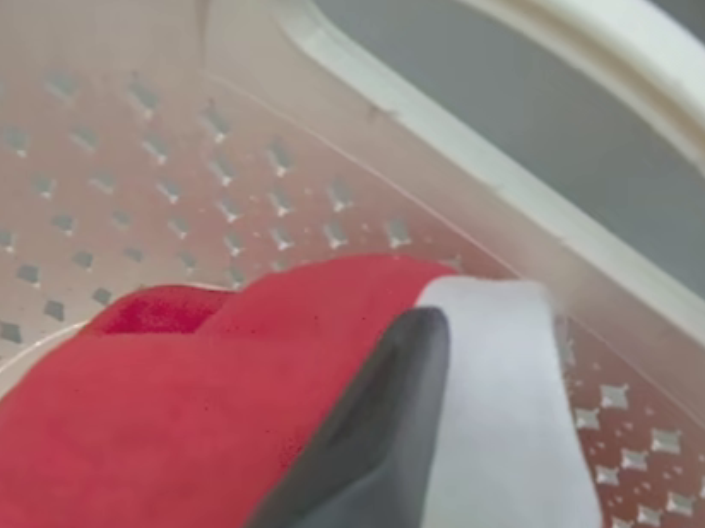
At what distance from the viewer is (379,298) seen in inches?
5.32

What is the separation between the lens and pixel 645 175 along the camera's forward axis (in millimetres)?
283

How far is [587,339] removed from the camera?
0.428ft

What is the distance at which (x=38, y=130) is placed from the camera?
0.589 ft

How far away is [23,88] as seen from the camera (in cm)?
16.9

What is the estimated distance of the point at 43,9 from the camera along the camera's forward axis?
0.150 m

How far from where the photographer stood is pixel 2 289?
8.64 inches
